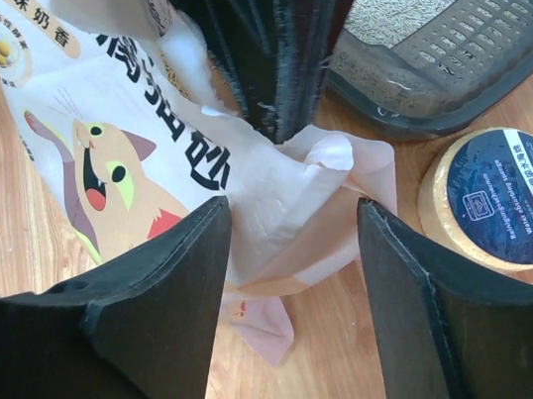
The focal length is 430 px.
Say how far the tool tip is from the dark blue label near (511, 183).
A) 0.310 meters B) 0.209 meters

B) 0.209 meters

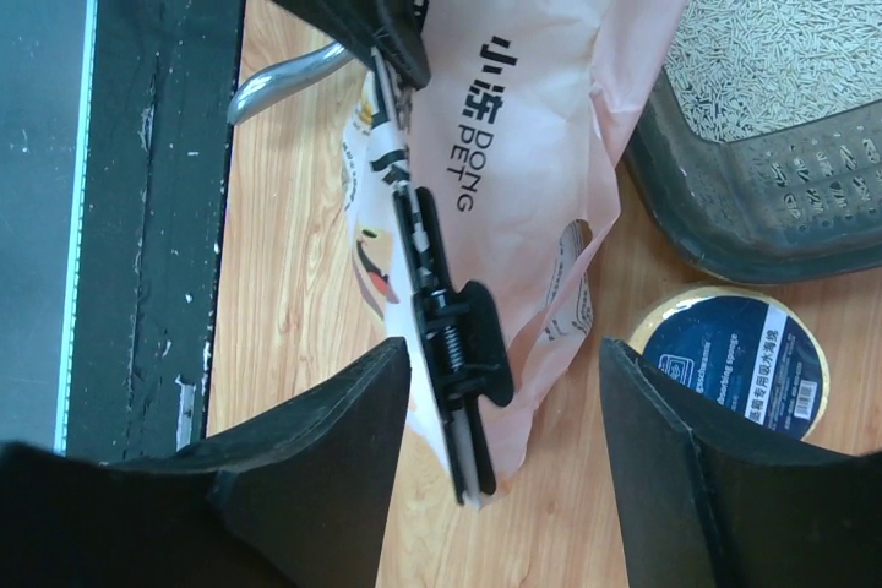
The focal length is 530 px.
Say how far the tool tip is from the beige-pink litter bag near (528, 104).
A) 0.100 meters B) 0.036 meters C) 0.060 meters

A) 0.100 meters

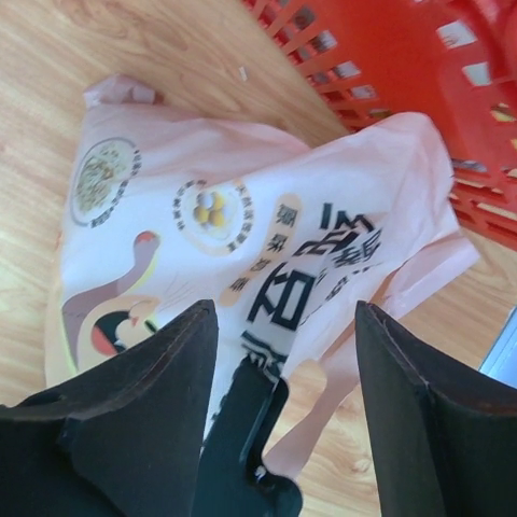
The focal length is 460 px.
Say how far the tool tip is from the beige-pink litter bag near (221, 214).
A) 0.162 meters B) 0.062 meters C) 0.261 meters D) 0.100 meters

B) 0.062 meters

